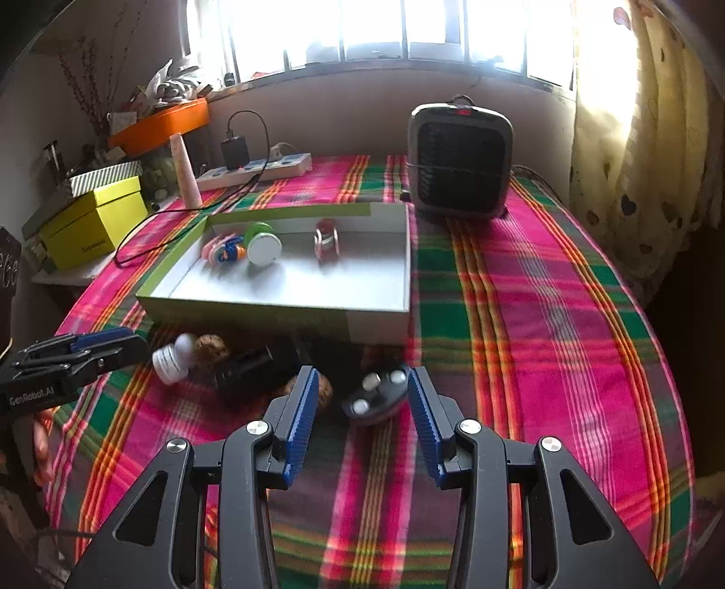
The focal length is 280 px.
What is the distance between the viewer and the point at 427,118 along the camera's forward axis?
0.238m

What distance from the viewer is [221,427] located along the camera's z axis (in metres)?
0.152

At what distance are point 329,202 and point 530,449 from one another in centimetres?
35.0

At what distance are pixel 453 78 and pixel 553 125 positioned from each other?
0.261 meters

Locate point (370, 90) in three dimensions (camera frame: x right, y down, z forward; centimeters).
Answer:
(2.3, -47.1, 48.4)

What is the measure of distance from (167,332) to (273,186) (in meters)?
0.319

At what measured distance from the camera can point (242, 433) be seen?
7.3 centimetres

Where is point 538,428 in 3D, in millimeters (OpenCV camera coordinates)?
(110, 77, 134)

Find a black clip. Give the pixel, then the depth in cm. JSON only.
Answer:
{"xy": [247, 369], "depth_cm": 15.8}

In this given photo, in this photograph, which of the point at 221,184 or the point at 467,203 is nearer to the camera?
the point at 467,203

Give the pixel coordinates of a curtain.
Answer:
(644,136)

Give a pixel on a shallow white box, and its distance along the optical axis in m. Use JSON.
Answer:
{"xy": [381, 317], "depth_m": 0.168}

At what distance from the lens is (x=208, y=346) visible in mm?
166

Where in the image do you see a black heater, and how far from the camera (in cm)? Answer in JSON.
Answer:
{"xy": [460, 159], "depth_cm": 25.2}

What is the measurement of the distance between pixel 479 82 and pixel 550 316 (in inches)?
21.77

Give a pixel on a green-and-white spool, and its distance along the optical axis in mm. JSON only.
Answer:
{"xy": [263, 245], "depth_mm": 250}

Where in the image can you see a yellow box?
[95,222]

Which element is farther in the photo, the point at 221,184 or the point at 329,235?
the point at 221,184

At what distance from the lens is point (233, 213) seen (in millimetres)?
292

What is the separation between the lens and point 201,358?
0.545ft

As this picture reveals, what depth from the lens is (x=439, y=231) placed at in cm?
29.0

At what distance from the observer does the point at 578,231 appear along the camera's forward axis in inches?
11.42

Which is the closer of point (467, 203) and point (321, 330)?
point (321, 330)
